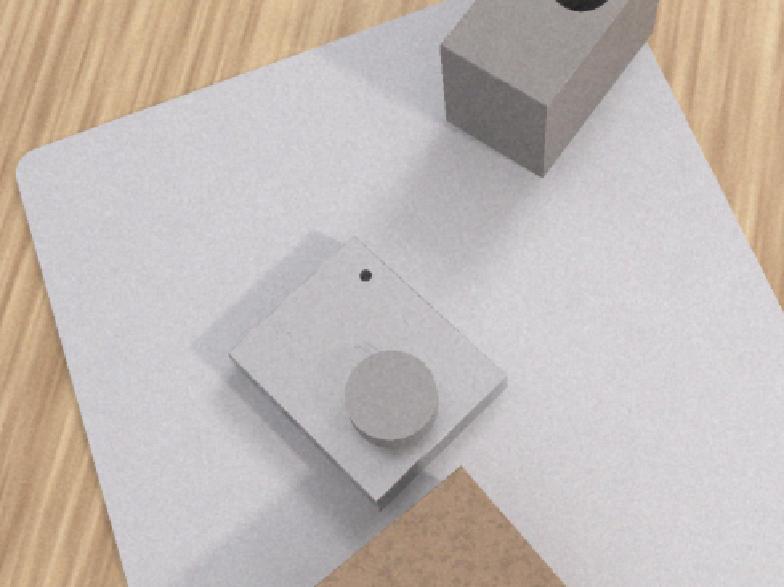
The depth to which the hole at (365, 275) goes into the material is 0.8 cm.
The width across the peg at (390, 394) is 3.6 cm.
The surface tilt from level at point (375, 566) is 0°.
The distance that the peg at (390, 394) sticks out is 1.3 cm.
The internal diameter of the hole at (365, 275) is 0.5 cm.
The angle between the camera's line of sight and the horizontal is 68°.
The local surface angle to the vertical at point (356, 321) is 90°.
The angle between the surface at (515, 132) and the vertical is 0°.
